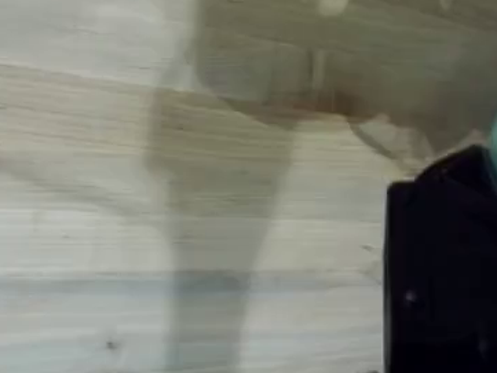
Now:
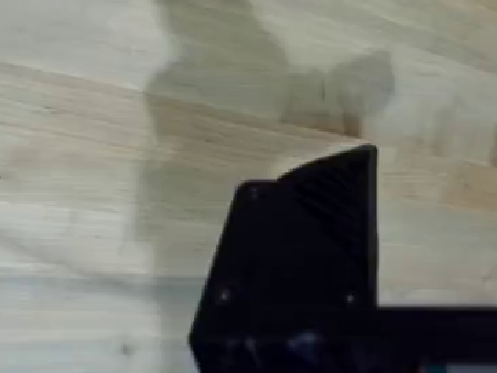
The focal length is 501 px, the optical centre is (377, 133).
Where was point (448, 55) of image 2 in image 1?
[454, 18]
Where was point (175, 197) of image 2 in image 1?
[148, 191]
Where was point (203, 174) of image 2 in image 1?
[177, 164]
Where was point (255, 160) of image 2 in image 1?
[236, 146]
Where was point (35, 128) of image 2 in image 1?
out of view
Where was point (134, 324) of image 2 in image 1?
[116, 320]
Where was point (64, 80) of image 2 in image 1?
[3, 70]
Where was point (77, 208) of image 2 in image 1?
[39, 208]
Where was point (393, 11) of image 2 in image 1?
out of view
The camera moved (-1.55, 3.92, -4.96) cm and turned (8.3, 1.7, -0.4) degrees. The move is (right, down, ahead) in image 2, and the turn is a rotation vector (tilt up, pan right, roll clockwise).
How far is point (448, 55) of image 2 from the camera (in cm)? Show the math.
Match in image 1: (454, 18)
Lens distortion: small
With the camera's turn undone = (454, 18) rotated by (-8.3, -1.7, 0.4) degrees = (438, 93)
Shift in y = 93 - 55 = 38 px
Pixels from centre = 93 - 133 = -40 px
Depth = (focal length · move down - pixels from centre · move ahead) / shift = (501 · 3.92 - (-40) · (-4.96)) / 38 = (1963.92 - 198.4) / 38 = 1765.52 / 38 = 46.5 cm
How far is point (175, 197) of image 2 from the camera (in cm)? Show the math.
Match in image 1: (148, 191)
Lens distortion: small
With the camera's turn undone = (148, 191) rotated by (-8.3, -1.7, 0.4) degrees = (122, 266)
Shift in y = 266 - 197 = 69 px
Pixels from centre = 266 - 133 = 133 px
Depth = (focal length · move down - pixels from centre · move ahead) / shift = (501 · 3.92 - 133 · (-4.96)) / 69 = (1963.92 - (-659.68)) / 69 = 2623.6 / 69 = 38.0 cm
